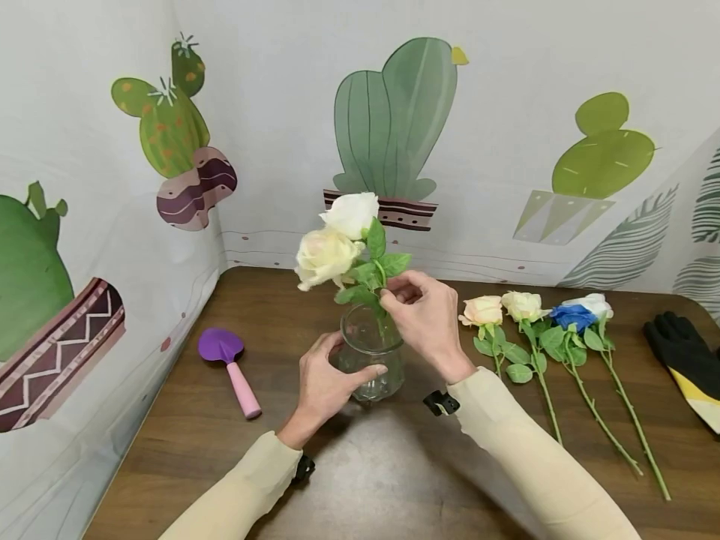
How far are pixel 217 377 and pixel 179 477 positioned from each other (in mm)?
163

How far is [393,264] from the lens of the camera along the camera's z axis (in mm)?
440

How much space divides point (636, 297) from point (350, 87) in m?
0.721

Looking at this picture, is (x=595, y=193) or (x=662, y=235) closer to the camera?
(x=595, y=193)

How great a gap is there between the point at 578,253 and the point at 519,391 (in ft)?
0.973

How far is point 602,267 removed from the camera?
2.235 ft

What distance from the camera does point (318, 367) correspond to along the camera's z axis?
1.518 ft

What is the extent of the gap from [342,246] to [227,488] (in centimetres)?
33.6

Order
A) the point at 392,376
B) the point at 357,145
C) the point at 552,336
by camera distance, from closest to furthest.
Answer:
the point at 357,145
the point at 392,376
the point at 552,336

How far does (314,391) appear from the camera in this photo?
45.5 cm

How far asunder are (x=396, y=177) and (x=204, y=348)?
454mm

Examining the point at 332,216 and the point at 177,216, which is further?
the point at 177,216

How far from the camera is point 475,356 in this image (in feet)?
2.088

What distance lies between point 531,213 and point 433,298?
0.986ft

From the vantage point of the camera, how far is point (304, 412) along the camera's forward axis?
443mm

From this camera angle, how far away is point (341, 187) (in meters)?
0.562

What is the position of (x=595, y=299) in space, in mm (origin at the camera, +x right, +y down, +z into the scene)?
(428, 60, 643)

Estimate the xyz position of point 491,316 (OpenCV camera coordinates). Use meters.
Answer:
(0.237, 0.094, 0.638)

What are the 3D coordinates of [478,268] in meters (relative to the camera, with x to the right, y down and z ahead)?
(0.237, -0.003, 0.708)

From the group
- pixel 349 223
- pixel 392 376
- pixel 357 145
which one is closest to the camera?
pixel 349 223

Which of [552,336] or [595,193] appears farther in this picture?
[552,336]

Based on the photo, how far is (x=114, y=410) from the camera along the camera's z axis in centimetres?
48.7

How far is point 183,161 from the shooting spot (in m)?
0.478
